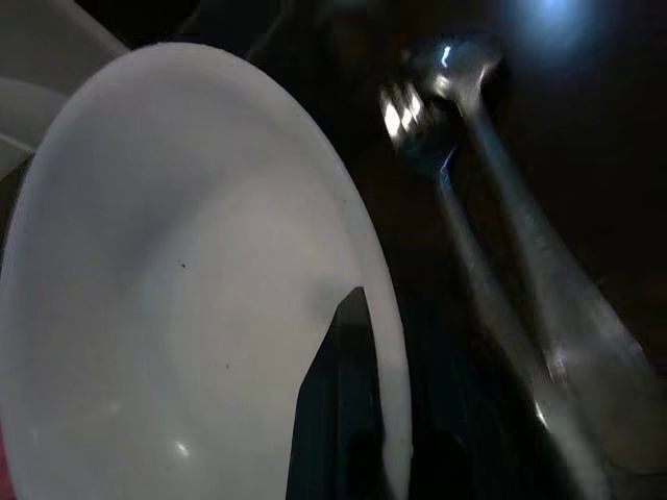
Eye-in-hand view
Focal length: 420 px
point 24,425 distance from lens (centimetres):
14
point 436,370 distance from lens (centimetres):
7
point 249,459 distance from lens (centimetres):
12
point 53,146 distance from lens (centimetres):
12
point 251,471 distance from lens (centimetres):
12
